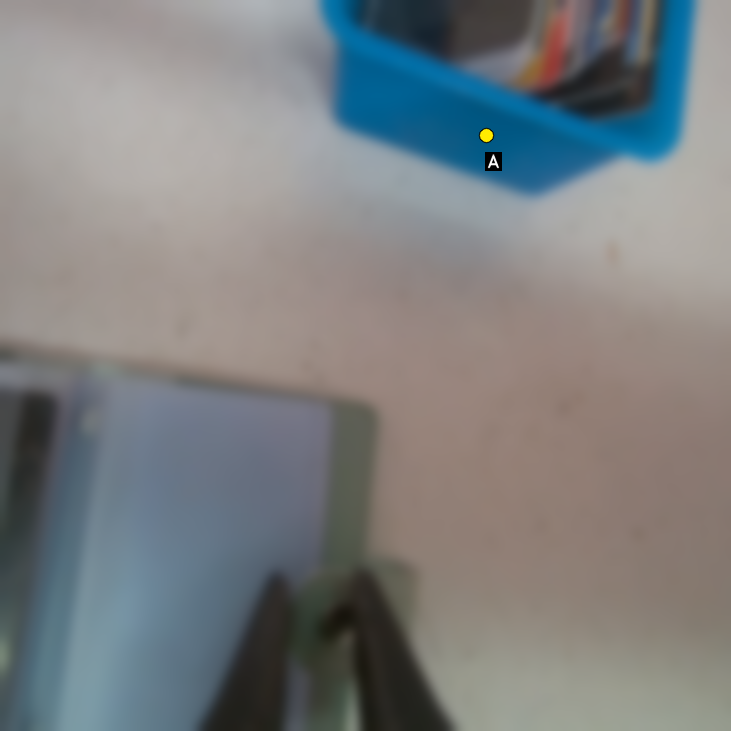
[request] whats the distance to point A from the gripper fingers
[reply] About 4.7 in.
